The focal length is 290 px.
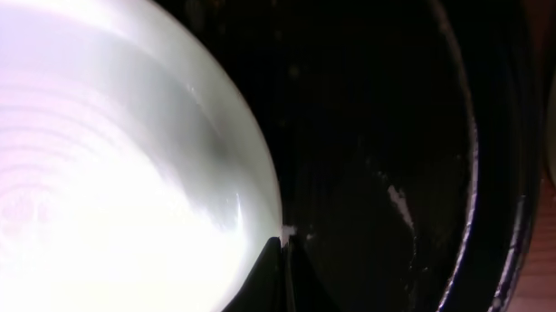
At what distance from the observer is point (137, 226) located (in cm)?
12.2

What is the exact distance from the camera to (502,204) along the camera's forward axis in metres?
0.136

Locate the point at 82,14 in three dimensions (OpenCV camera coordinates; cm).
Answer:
(-6.7, -4.9, 10.1)

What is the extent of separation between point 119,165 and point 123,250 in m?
0.037

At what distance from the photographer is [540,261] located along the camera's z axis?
0.545 feet

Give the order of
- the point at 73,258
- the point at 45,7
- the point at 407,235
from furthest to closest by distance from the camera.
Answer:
the point at 407,235, the point at 73,258, the point at 45,7

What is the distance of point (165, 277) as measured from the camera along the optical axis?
0.127 meters

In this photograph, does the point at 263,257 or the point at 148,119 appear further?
the point at 148,119

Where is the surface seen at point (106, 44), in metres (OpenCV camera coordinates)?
(-0.062, -0.040, 0.105)

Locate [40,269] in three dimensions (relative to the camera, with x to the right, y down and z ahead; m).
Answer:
(-0.099, 0.047, 0.122)

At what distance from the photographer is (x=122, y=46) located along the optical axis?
0.106m

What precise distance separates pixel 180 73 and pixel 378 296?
14.0cm

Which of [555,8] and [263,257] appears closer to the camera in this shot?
[263,257]

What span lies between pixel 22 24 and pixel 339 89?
11.6cm

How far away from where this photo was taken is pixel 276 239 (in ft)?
0.298

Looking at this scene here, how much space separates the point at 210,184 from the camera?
4.79 inches

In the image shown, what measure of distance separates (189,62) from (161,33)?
0.014 meters

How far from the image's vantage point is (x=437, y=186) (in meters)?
0.139

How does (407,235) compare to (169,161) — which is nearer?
(169,161)

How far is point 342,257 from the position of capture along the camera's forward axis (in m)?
0.141

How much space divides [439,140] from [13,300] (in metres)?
0.195

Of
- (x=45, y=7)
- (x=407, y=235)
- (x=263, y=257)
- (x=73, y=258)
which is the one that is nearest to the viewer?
(x=263, y=257)

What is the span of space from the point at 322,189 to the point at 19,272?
131 millimetres
